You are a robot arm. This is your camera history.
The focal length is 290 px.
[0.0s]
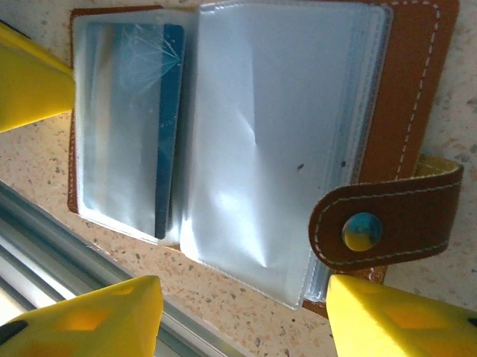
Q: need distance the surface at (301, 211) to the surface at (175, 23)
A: 8.2 cm
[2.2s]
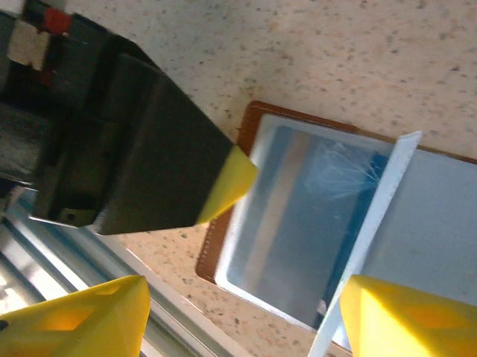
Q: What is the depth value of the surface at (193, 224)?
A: 11.5 cm
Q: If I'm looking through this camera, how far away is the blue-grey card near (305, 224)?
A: 14.3 cm
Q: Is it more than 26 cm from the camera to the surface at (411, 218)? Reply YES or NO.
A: NO
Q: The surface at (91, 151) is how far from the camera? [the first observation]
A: 13.5 cm
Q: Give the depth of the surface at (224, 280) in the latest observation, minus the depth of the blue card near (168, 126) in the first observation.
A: 4.8 cm
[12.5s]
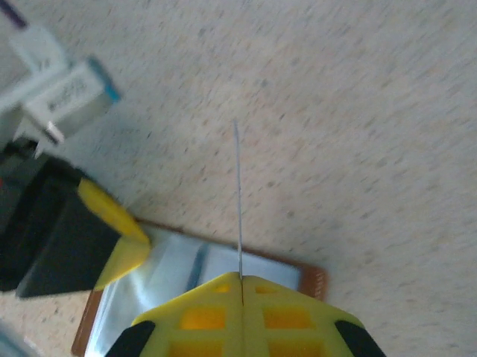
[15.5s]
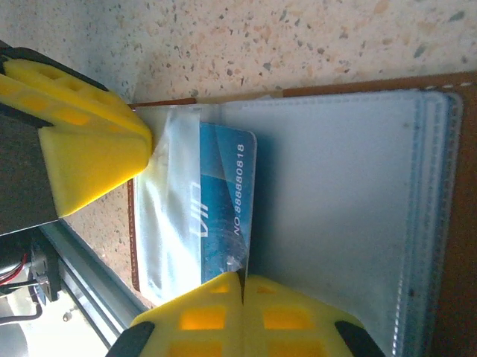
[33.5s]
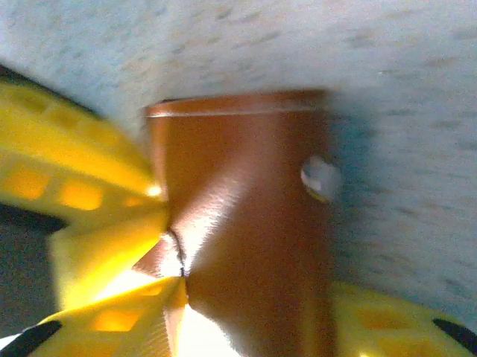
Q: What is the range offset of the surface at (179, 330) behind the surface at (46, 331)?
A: 2.0 cm
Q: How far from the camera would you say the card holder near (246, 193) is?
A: 8.0 cm
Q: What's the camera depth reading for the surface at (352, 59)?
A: 7.1 cm
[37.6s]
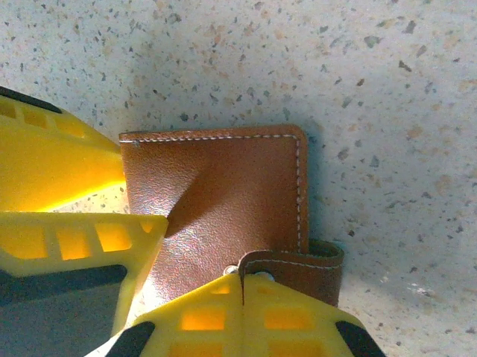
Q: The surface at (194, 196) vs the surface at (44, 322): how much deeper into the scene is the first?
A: 3.8 cm
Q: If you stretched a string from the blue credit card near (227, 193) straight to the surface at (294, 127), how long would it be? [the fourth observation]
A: 2.9 cm
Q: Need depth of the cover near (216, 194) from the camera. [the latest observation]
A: 10.0 cm
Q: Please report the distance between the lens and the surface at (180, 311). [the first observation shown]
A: 15.0 cm
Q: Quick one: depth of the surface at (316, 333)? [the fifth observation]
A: 7.2 cm
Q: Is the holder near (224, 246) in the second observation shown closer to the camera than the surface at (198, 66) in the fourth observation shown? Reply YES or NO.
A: NO
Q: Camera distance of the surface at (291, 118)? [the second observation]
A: 15.1 cm
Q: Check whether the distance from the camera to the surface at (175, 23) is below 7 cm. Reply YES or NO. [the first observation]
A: NO
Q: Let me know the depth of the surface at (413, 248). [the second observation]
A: 13.0 cm
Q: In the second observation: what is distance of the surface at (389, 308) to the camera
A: 6.7 cm
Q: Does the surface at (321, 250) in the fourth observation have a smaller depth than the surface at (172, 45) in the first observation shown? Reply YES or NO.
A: YES
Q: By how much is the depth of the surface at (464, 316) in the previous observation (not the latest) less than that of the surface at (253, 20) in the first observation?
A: 2.2 cm
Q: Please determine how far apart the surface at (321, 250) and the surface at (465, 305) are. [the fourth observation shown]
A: 3.3 cm
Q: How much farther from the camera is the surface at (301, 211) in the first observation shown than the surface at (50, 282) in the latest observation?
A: 3.3 cm
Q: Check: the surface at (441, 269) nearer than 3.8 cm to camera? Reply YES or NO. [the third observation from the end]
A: NO
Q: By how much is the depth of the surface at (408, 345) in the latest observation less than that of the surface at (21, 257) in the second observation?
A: 13.6 cm
